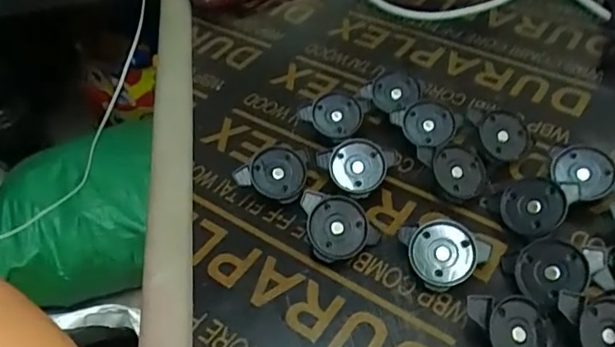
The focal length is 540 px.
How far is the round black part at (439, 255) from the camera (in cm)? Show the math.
Edge pixels: (417, 276), (489, 244)
Actual size ≈ 5.2 cm
Size in pixels = √((489 - 417)² + (276 - 244)²) = 79 px
Distance from the camera = focal length · actual size / size in pixels = 540 · 5.2 / 79 = 35.5 cm
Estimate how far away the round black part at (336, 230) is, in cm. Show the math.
Edge pixels: (306, 234), (380, 234)
Actual size ≈ 5.2 cm
Size in pixels = 380 - 306 = 74 px
Distance from the camera = focal length · actual size / size in pixels = 540 · 5.2 / 74 = 37.9 cm
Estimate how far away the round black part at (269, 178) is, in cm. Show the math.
Edge pixels: (232, 174), (306, 174)
Actual size ≈ 5.7 cm
Size in pixels = 306 - 232 = 74 px
Distance from the camera = focal length · actual size / size in pixels = 540 · 5.7 / 74 = 41.6 cm
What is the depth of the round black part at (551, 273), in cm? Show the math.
Edge pixels: (514, 272), (589, 272)
Actual size ≈ 4.7 cm
Size in pixels = 589 - 514 = 75 px
Distance from the camera = focal length · actual size / size in pixels = 540 · 4.7 / 75 = 33.8 cm
